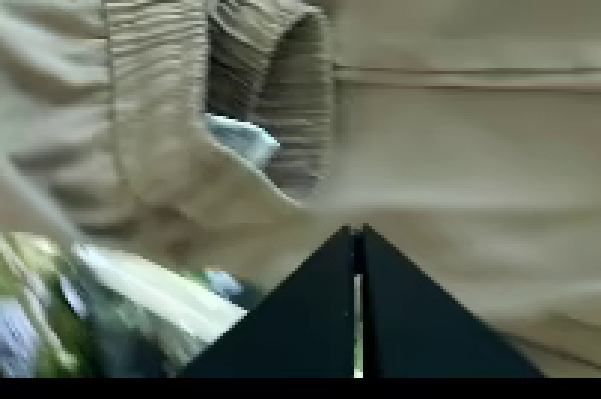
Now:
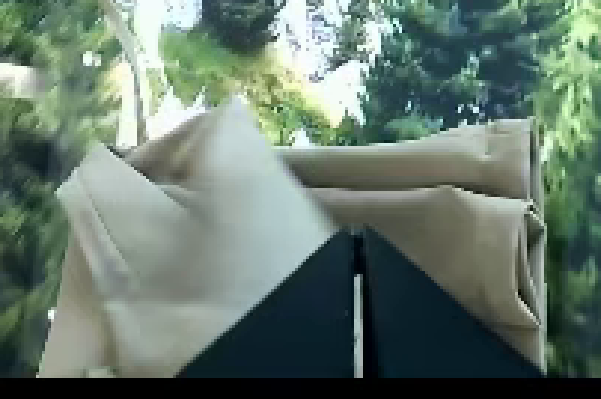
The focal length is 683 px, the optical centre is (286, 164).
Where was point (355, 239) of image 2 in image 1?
on the gripper
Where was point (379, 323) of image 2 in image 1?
on the gripper
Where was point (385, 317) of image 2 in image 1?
on the gripper
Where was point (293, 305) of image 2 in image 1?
on the gripper
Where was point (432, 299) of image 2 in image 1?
on the gripper
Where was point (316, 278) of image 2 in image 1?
on the gripper
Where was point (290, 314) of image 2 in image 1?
on the gripper
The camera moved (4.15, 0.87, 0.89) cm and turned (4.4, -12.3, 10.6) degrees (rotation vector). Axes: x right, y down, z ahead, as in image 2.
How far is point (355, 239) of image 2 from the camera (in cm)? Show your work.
Same point in image 1: it moves with the camera, so can't triangulate
Depth by eye: about 15.6 cm
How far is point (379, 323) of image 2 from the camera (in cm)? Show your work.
Same point in image 1: it moves with the camera, so can't triangulate
Depth by eye: about 12.3 cm
